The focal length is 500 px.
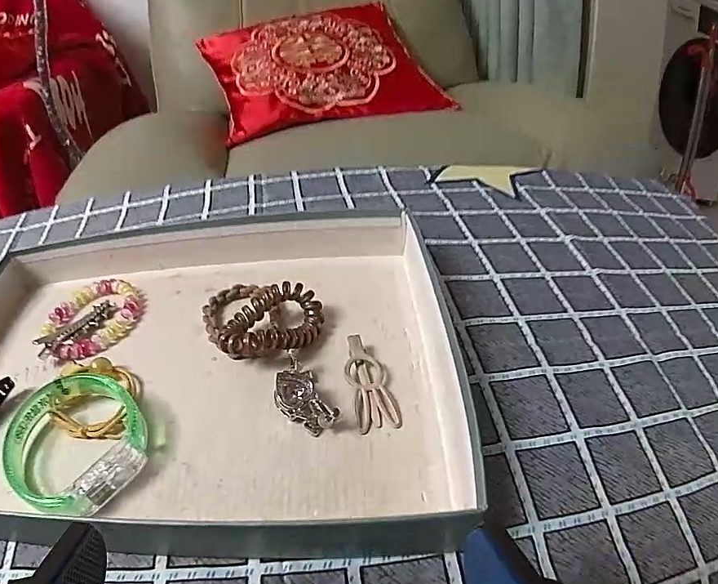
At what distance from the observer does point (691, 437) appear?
0.220m

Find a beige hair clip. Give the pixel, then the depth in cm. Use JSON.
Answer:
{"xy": [370, 389], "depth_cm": 23.7}

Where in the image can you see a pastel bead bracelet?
(93, 319)

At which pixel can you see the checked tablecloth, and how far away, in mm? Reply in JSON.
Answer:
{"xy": [623, 368], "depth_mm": 259}

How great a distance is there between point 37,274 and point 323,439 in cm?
25.6

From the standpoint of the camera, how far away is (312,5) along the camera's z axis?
41.10 inches

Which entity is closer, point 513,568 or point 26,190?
point 513,568

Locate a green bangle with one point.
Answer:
[77, 450]

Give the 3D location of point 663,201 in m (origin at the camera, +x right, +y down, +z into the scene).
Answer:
(0.315, -0.108, 0.447)

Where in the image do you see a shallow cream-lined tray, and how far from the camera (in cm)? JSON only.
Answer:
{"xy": [166, 536], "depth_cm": 15.5}

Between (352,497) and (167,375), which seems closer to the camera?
(352,497)

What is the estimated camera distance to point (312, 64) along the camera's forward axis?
0.868 meters

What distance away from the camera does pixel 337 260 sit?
332 millimetres

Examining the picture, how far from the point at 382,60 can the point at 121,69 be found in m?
0.856

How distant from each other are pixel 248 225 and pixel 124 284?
0.089 meters

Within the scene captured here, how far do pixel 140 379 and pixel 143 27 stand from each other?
1506 mm

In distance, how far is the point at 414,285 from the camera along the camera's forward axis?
30.6 cm

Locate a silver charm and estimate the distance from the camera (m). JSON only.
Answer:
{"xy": [303, 401], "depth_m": 0.230}

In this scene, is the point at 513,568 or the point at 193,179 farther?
the point at 193,179

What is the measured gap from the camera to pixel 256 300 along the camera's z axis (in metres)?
0.262

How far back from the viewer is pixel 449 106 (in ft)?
2.877

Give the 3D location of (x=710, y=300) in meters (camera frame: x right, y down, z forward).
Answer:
(0.270, -0.009, 0.317)

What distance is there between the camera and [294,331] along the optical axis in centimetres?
25.2
